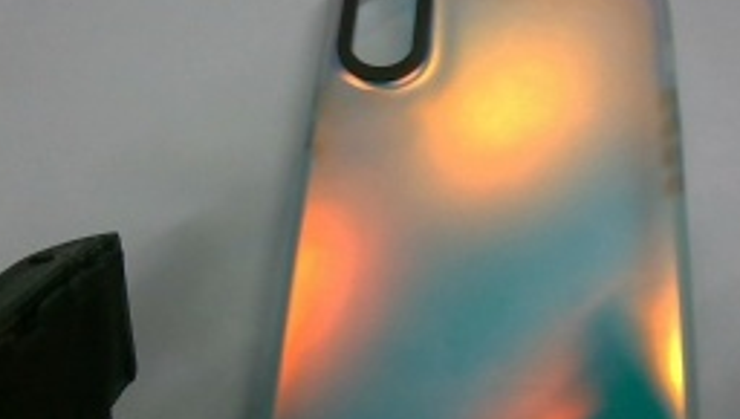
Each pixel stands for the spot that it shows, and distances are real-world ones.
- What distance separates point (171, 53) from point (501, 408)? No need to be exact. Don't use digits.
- Eleven centimetres.
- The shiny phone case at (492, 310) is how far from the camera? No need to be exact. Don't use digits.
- Eleven centimetres.
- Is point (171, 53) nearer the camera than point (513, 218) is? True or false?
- False.
